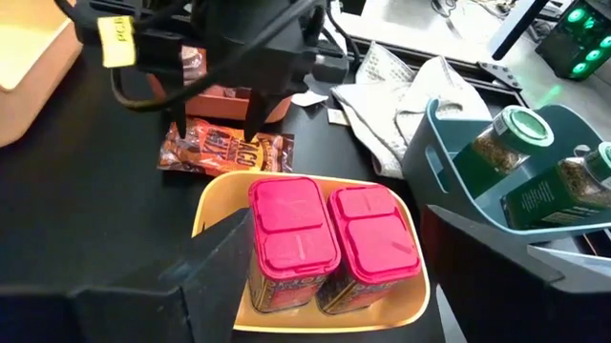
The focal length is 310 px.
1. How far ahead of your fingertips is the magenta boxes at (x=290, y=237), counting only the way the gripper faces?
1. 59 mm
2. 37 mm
1. 59 mm
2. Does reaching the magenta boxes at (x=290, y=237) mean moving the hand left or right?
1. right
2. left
2. left
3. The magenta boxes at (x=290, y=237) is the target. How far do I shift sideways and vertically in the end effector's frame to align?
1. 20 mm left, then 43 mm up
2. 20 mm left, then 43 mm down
2. 20 mm left, then 43 mm down
